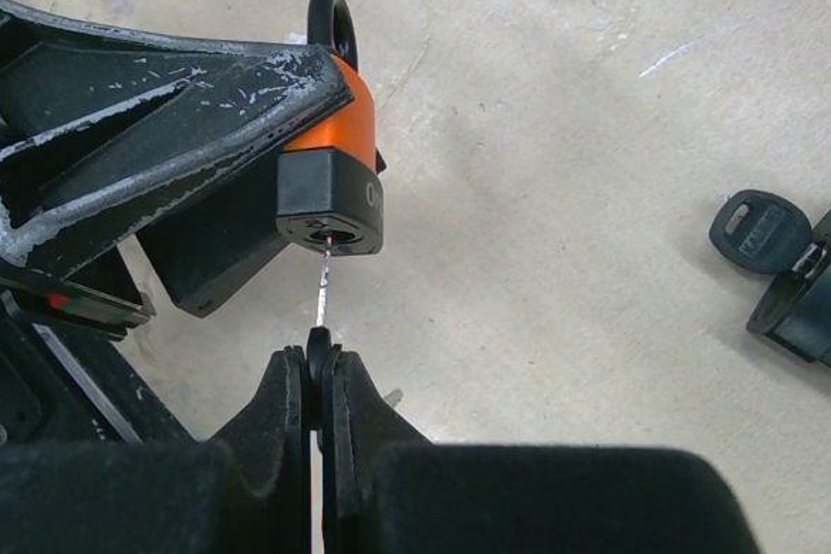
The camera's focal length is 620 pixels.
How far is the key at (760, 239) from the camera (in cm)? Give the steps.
Physical span ≈ 2.6 cm
Opposite edges: (746, 268), (781, 198)
Span in the image = √((781 - 746)² + (268 - 198)²) = 78 px
Distance from the camera = focal length × physical span / span in the image = 620 × 2.6 / 78 = 20.7 cm
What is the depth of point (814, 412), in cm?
21.7
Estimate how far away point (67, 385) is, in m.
0.333
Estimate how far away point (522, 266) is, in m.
0.252
